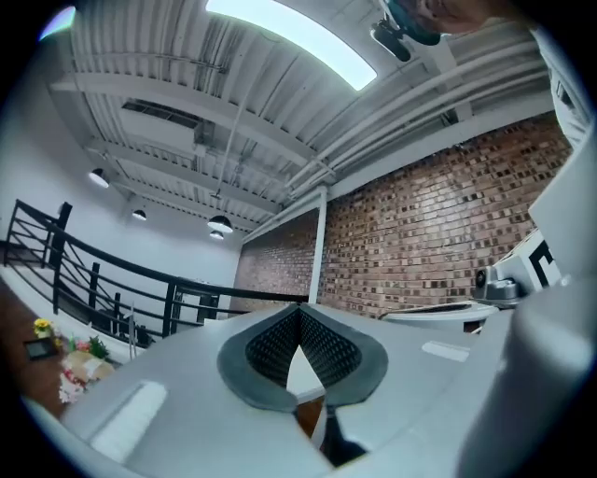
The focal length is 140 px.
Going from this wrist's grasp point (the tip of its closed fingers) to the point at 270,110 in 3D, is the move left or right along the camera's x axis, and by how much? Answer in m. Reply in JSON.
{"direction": "left", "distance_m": 0.372}

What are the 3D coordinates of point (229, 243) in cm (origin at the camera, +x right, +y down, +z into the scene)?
(-312.5, 30.4, 607.4)

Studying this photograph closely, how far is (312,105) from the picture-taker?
1341 mm

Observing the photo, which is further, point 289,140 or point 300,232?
point 300,232

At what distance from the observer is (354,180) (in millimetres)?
1843

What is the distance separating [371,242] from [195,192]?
15.671 ft

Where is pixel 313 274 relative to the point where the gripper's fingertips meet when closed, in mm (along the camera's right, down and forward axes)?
(187, 428, 1614)

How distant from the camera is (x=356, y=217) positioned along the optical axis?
1.640 metres

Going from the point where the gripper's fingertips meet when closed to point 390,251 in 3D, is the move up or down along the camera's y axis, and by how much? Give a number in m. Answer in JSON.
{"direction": "down", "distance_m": 0.089}

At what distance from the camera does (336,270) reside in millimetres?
1670

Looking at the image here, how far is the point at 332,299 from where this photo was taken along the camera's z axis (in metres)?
1.574

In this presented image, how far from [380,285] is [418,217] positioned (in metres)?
0.716

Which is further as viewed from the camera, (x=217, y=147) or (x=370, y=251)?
(x=217, y=147)

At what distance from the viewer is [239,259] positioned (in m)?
6.216

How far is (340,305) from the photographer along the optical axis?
1447 millimetres

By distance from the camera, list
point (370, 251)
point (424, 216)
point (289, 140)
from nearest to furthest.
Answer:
point (424, 216) → point (370, 251) → point (289, 140)

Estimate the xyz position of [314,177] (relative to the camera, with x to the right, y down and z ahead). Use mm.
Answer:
(247, -879, 2008)

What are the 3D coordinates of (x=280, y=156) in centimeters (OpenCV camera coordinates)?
(-30.6, -136.5, 220.0)

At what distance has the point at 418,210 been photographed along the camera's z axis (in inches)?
41.13

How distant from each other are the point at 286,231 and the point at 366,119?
2489 millimetres

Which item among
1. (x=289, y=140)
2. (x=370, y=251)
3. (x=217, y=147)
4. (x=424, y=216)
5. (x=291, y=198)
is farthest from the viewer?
(x=291, y=198)

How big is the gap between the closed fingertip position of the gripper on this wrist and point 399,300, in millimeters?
1310

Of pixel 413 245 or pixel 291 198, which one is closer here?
pixel 413 245

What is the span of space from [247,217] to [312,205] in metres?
3.357

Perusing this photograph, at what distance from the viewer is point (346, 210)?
1.820 meters

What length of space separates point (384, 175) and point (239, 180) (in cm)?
290.9

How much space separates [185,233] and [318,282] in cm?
611.3
